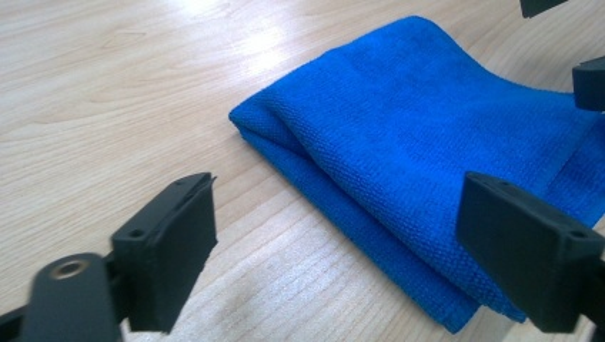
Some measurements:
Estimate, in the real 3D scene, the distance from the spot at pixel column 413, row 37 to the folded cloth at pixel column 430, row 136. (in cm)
approximately 7.9 centimetres
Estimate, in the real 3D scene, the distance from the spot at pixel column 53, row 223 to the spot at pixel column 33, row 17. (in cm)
approximately 19.4 centimetres
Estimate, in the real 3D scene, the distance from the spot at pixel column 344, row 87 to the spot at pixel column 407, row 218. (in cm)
approximately 8.4 centimetres
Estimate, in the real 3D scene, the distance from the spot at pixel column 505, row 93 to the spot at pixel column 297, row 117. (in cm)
approximately 12.9 centimetres
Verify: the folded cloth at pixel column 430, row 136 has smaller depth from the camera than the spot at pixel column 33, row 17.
yes
